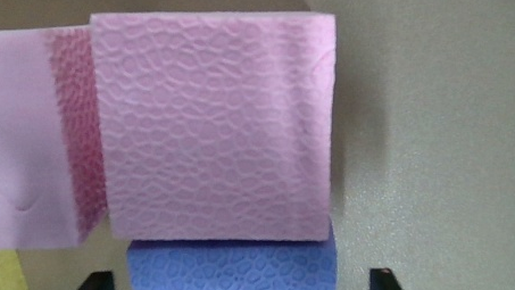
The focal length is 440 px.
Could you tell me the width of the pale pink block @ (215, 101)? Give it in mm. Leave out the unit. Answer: 58
